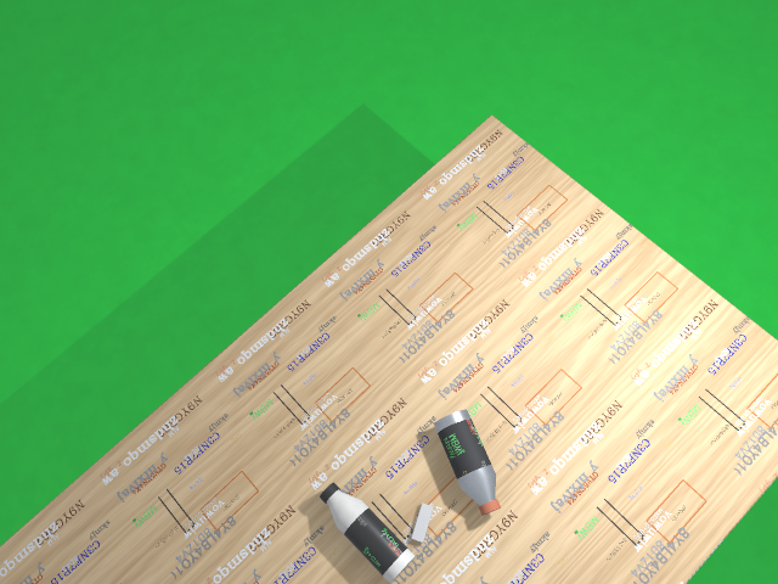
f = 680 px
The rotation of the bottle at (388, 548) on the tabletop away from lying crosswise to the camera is 44 degrees.
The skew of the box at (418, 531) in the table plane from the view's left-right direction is 71 degrees.
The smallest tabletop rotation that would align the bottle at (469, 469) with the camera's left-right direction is 68 degrees.
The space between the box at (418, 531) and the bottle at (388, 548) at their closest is 1.5 cm.
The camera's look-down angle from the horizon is 68 degrees.
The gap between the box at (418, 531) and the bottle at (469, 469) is 4.9 cm.
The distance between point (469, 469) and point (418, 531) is 12.1 cm.
